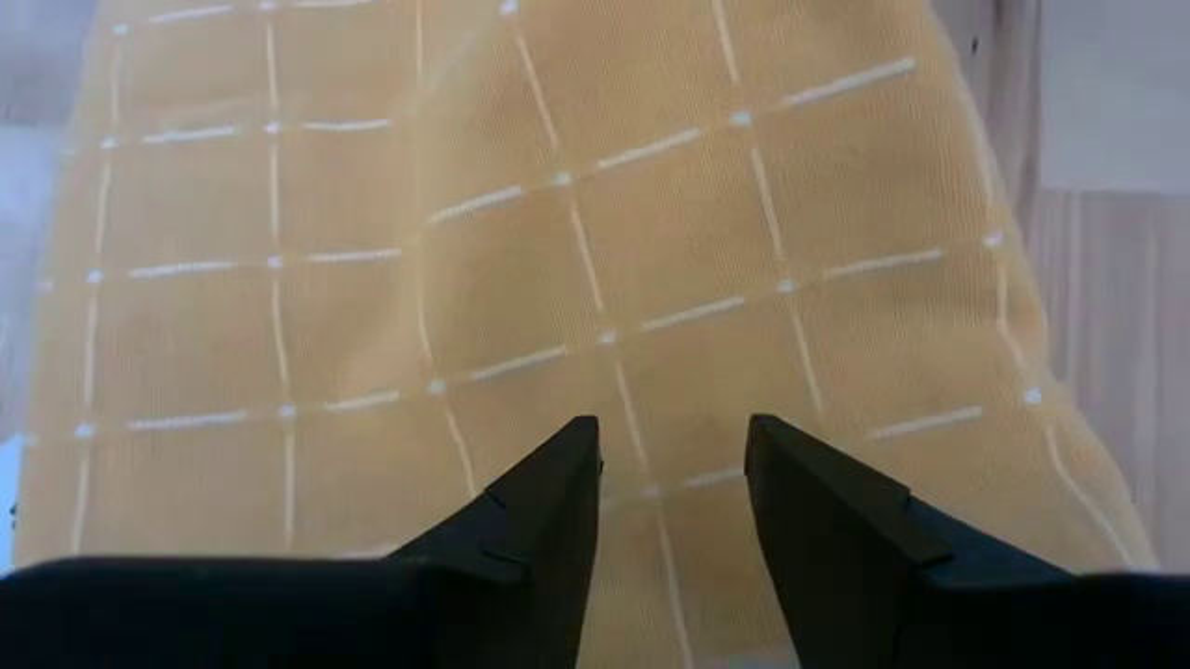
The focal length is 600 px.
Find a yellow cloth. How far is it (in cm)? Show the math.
Location: (452, 222)
Edge pixels: (41, 333), (1045, 333)
Span in pixels = 1045 - 41 = 1004 px
Actual span: about 25.9 cm
Distance = focal length * actual span / span in pixels = 600 * 25.9 / 1004 = 15.5 cm
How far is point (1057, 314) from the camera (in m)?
0.14
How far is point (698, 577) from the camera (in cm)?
13.2
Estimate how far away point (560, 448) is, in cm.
8.8
